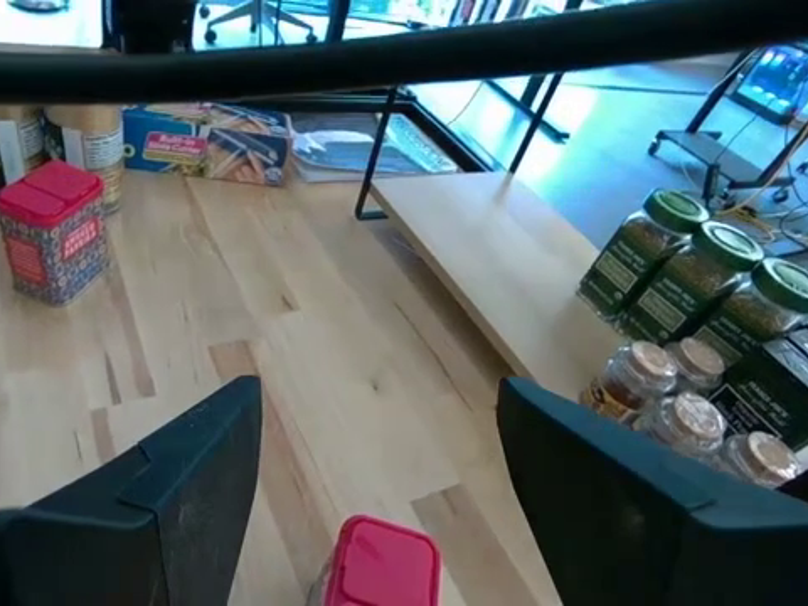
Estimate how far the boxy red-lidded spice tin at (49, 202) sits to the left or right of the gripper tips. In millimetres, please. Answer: Looks like 200mm to the left.
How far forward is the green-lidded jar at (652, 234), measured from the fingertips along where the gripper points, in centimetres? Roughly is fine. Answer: About 32cm along the axis.
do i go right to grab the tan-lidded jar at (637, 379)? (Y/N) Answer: Y
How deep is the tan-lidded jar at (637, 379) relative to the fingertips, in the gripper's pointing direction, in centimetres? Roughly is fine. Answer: Looks like 21cm.
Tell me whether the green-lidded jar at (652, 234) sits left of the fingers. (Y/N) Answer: N
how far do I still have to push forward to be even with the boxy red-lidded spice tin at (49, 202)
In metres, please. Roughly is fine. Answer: 0.27m from the fingertips.
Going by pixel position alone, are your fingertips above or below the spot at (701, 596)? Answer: In the image, the fingertips are above the spot at (701, 596).
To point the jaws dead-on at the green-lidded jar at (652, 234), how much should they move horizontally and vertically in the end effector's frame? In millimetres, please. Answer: Move 238mm to the right and 40mm down.
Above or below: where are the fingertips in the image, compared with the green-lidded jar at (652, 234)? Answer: In the image, the fingertips are below the green-lidded jar at (652, 234).
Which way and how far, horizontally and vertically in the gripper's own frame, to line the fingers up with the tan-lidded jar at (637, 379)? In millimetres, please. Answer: The gripper should go 184mm to the right and 110mm down.
